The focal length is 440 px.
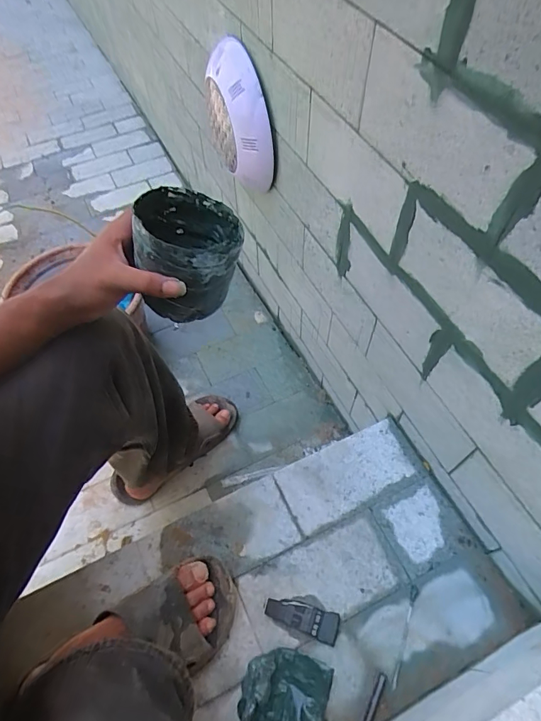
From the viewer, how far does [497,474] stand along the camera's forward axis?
0.477m

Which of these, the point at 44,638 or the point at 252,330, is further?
the point at 252,330

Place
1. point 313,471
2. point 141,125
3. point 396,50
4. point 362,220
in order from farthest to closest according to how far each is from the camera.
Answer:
point 141,125, point 313,471, point 362,220, point 396,50

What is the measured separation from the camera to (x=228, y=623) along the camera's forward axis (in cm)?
51.3

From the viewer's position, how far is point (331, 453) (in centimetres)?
63.8

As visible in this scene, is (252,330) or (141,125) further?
(141,125)

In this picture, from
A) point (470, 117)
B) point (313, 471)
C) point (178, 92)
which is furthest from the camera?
point (178, 92)

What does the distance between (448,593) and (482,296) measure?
38.1 centimetres

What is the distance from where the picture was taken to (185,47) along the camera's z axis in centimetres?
86.5

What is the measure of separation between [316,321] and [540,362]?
474 mm

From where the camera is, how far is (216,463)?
86.8 centimetres

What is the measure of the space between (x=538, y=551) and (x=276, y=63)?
25.51 inches

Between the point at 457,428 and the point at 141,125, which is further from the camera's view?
the point at 141,125

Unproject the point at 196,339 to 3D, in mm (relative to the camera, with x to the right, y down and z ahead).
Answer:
(-175, -50, 1031)

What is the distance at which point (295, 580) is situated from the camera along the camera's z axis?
1.812 ft

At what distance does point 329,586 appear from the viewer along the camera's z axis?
0.549 metres

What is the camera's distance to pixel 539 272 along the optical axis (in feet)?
1.065

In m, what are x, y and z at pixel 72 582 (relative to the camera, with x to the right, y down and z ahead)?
(-0.251, 0.281, 0.551)

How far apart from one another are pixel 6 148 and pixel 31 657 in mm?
1656

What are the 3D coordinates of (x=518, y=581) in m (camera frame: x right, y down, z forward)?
(0.296, 0.264, 0.522)

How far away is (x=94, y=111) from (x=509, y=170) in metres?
1.795

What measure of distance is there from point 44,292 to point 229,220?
0.173 meters

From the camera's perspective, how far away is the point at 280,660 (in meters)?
0.501
